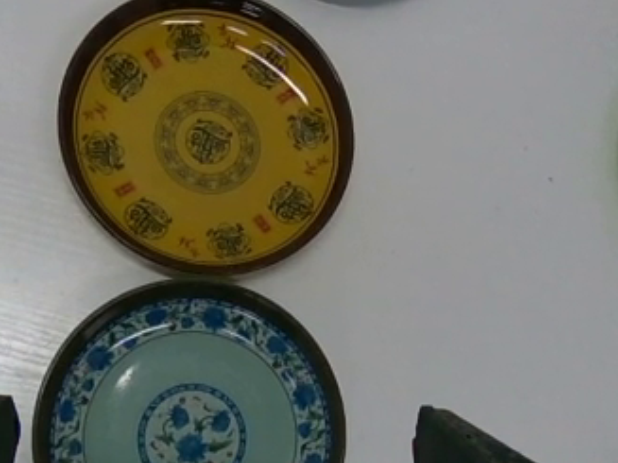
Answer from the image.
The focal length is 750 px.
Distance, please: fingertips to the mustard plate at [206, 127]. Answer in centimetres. 27 cm.
